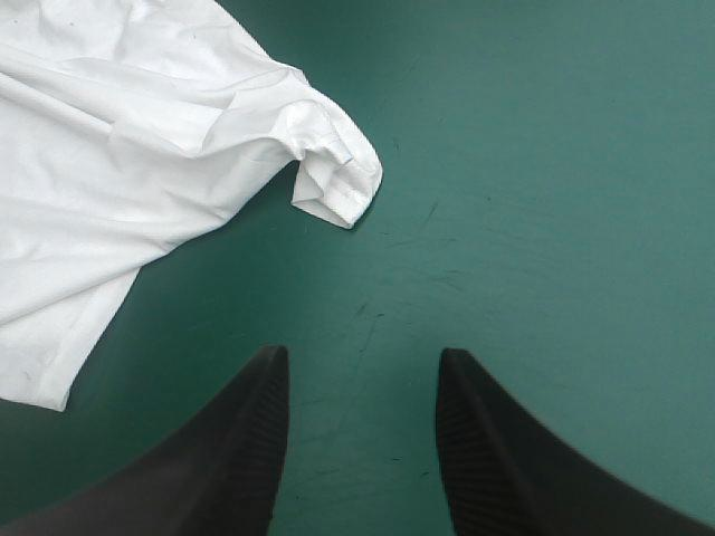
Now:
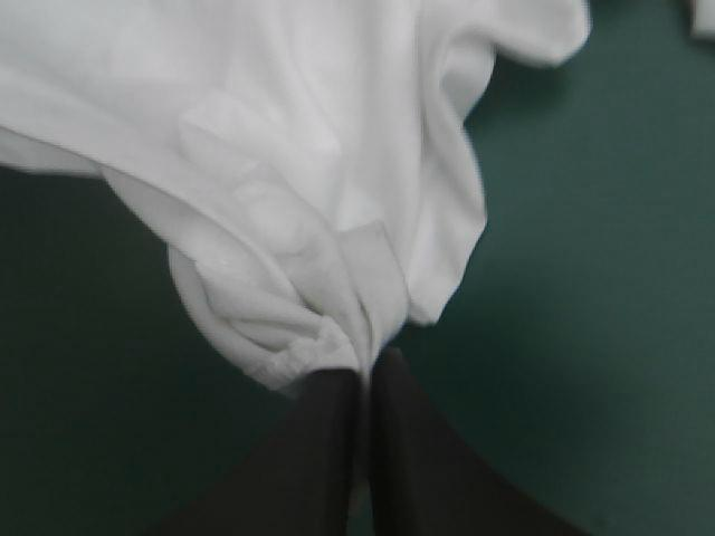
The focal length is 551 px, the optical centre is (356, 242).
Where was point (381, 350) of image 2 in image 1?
on the gripper
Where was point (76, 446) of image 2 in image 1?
[222, 238]
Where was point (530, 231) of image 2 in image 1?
[435, 83]
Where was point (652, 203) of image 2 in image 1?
[484, 61]
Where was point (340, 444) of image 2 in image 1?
on the gripper
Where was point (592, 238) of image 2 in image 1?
[462, 80]
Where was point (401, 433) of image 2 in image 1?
on the gripper
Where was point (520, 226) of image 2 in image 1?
[430, 82]
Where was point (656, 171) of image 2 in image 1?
[483, 48]
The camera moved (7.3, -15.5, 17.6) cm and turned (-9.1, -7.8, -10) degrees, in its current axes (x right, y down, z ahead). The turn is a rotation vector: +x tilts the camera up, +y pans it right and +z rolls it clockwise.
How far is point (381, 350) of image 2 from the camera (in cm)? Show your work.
In image 1: it moves with the camera, so can't triangulate
Depth ≈ 11.6 cm
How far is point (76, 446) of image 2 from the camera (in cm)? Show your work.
In image 1: (222, 238)
Lens distortion: small
With the camera's turn undone = (222, 238) rotated by (9.1, 7.8, 10) degrees = (308, 134)
Shift in y = 134 - 446 = -312 px
Pixels from centre = 134 - 242 = -108 px
Depth = (focal length * move down - pixels from centre * move ahead) / shift = (551 * (-15.5) - (-108) * 17.6) / (-312) = (-8540.5 - (-1900.8)) / (-312) = -6639.7 / (-312) = 21.3 cm
